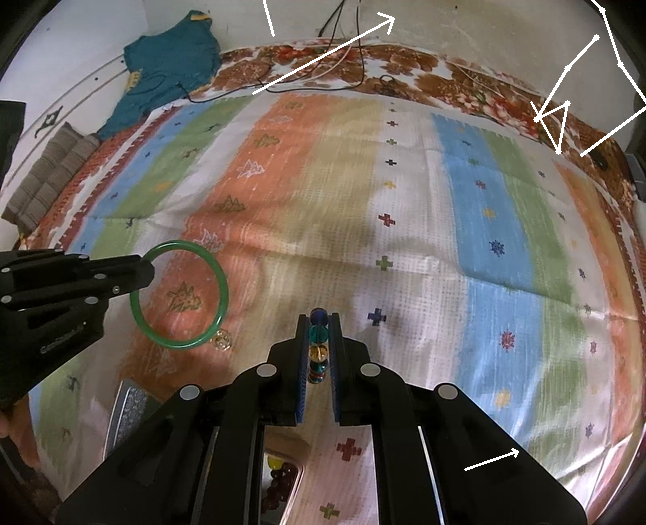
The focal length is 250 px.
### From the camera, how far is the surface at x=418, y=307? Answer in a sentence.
I'd say 20.9cm.

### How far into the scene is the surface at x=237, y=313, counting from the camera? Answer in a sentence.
It's about 22.0cm away.

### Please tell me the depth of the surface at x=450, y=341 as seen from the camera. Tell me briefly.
Maybe 19.2cm.

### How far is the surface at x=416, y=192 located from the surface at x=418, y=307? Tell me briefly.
About 15.3cm.

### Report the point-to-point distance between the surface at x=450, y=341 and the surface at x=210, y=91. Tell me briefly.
Roughly 77.7cm.

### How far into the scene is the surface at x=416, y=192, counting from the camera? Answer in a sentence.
The depth is 28.6cm.

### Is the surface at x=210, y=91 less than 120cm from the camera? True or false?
True

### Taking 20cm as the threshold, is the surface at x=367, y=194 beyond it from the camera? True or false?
True

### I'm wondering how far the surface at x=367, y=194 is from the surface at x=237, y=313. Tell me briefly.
Somewhere around 19.7cm.

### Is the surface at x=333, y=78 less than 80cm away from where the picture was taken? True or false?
True

